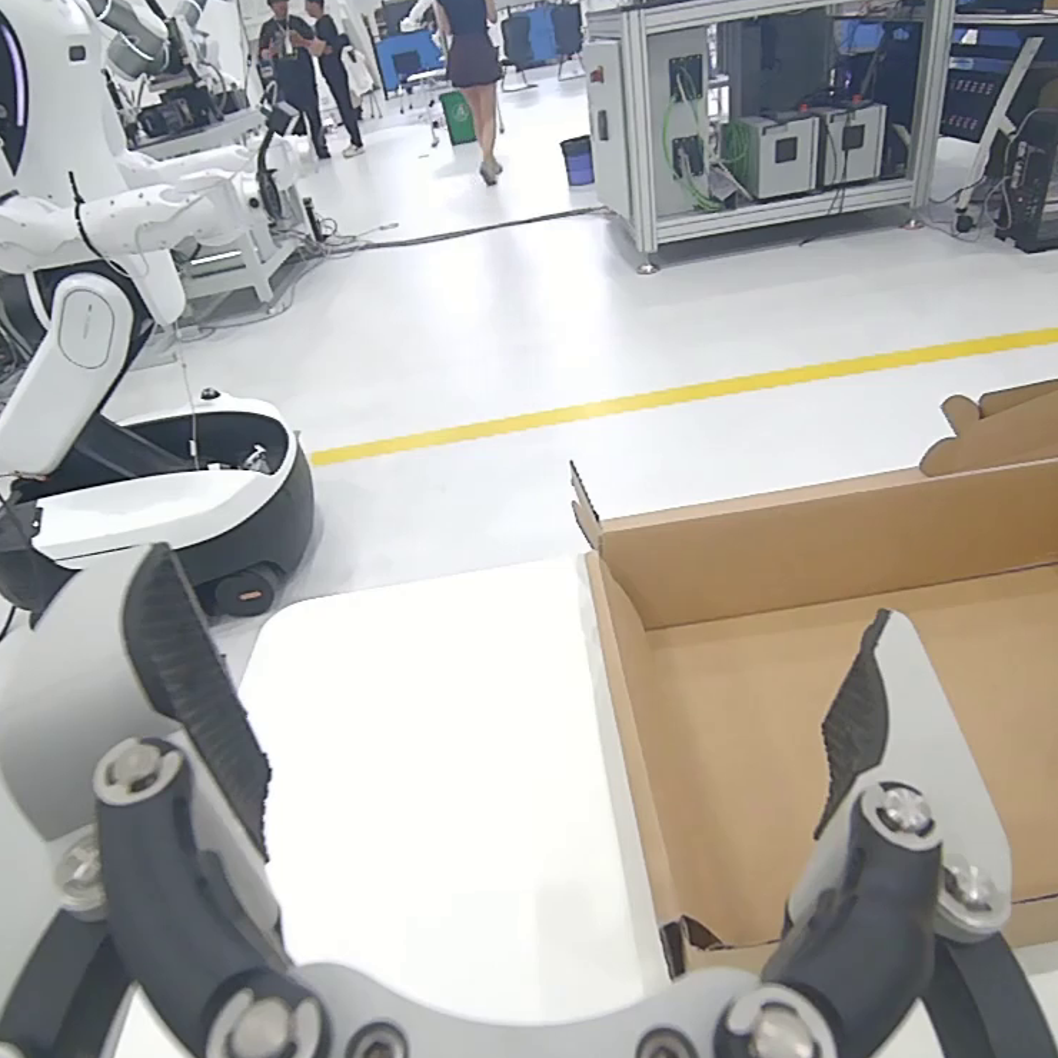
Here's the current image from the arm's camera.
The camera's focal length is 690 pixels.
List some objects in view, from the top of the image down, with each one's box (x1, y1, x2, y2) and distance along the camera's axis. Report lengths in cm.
black office chair: [550, 3, 586, 80]; 531.4 cm
white desk: [133, 107, 263, 160]; 333.8 cm

